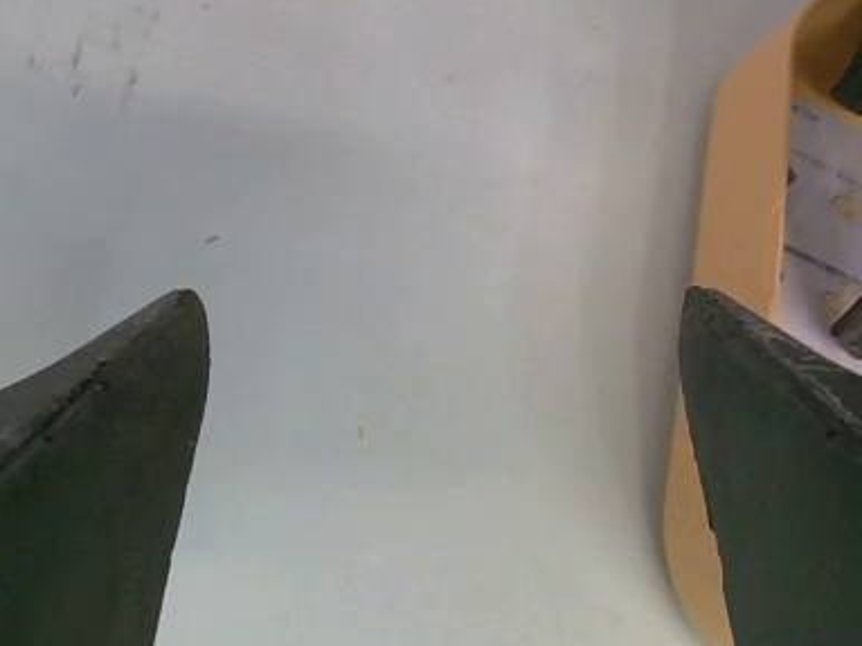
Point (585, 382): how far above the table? 0.0 cm
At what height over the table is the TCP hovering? 8.2 cm
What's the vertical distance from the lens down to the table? 21.9 cm
